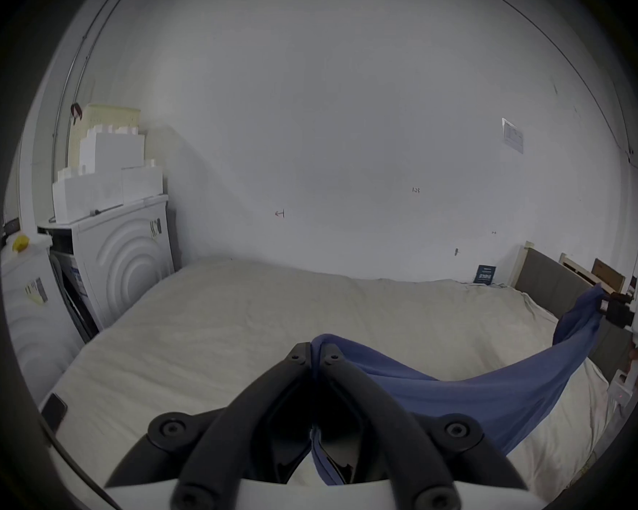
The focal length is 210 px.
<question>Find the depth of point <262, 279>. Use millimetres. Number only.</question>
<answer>877</answer>
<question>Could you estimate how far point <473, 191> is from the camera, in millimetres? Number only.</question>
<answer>882</answer>
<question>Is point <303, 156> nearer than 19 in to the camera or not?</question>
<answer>No.</answer>
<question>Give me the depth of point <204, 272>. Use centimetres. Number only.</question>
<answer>84.5</answer>
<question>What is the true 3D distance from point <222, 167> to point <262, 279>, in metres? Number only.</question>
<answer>0.593</answer>
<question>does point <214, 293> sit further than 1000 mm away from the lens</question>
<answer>No.</answer>
